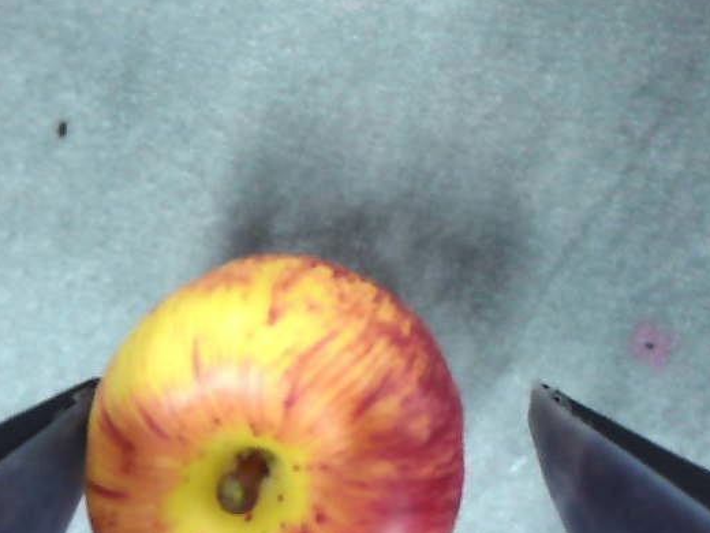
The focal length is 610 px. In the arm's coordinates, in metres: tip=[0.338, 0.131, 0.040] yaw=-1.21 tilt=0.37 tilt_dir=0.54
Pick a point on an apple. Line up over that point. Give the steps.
Apple: at (276, 422)
Where the gripper would land: (331, 395)
Error right in the picture ≈ -0.007 m
Error up in the picture ≈ 0.002 m
Picture right, in the arm's axes = (cos(yaw), sin(yaw)) = (cos(-1.21), sin(-1.21)) = (0.353, -0.936)
Picture up, in the arm's axes = (-sin(yaw), cos(yaw)) = (0.936, 0.353)
Move = error right × picture right + error up × picture up = -0.007 × (0.353, -0.936) + 0.002 × (0.936, 0.353) = (-0.001, 0.007) m
New position = tip + move = (0.338, 0.131) + (-0.001, 0.007) = (0.337, 0.138) m
Length of the move = √((-0.001)² + 0.007²) = 0.007 m
Already lined up (within 0.02 m)? 0.007 < 0.02, so yes
